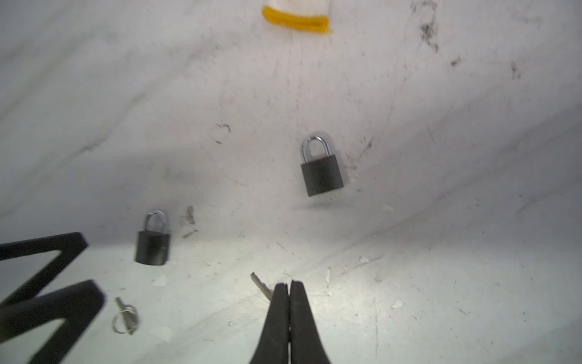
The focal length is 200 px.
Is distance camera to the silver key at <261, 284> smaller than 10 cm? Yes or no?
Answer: No.
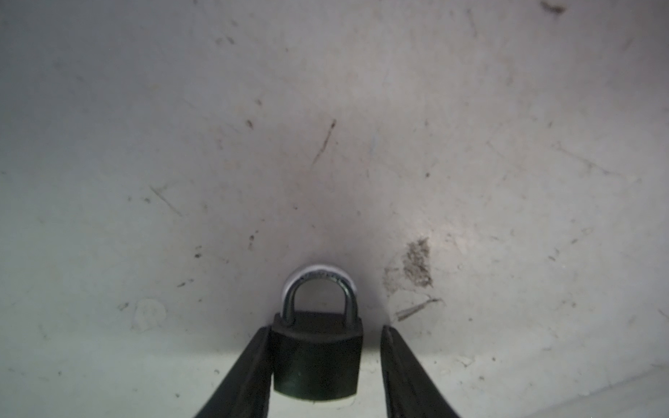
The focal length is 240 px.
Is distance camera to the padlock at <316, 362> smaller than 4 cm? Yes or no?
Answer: No.
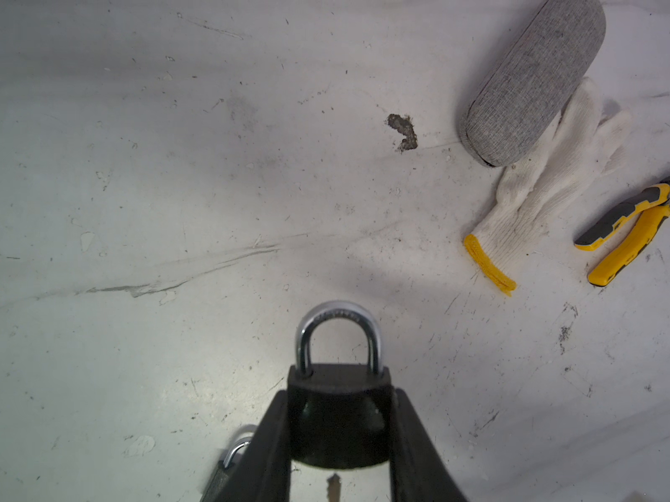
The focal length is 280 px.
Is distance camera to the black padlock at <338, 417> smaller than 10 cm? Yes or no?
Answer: Yes.
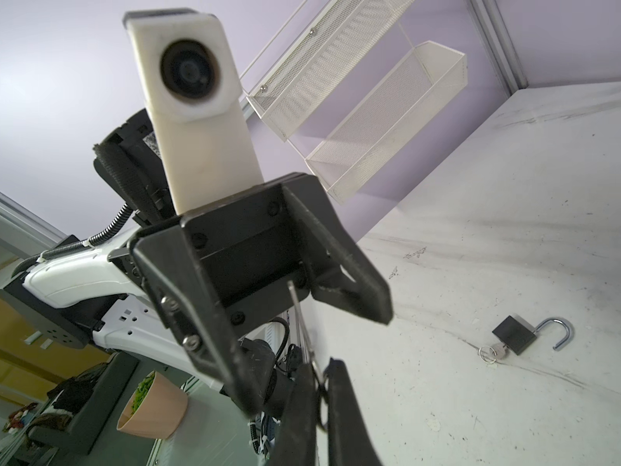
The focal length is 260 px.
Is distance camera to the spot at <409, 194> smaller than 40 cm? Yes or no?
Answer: No.
